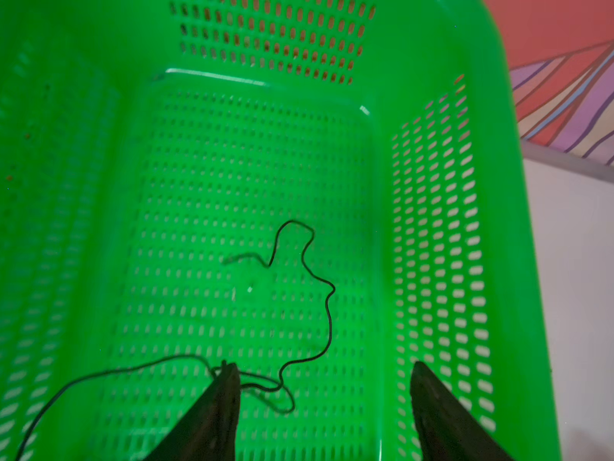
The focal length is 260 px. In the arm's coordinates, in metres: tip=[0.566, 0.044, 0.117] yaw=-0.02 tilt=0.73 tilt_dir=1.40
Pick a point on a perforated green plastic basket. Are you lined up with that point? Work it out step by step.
Perforated green plastic basket: at (168, 125)
Where the gripper would land if lowered straight down: (301, 339)
Error right in the image ≈ -0.104 m
Error up in the image ≈ 0.147 m
Image right, in the arm's axes = (cos(yaw), sin(yaw)) = (cos(-0.02), sin(-0.02)) = (1.000, -0.020)
Image up, in the arm's axes = (-sin(yaw), cos(yaw)) = (0.020, 1.000)
Move = error right * image right + error up * image up = -0.104 * (1.000, -0.020) + 0.147 * (0.020, 1.000) = (-0.101, 0.149) m
Goal = tip + move = (0.566, 0.044) + (-0.101, 0.149) = (0.465, 0.193) m
Length of the move = sqrt((-0.101)^2 + 0.149^2) = 0.180 m
Lined up (within 0.02 m)? 0.180 >= 0.02, so no
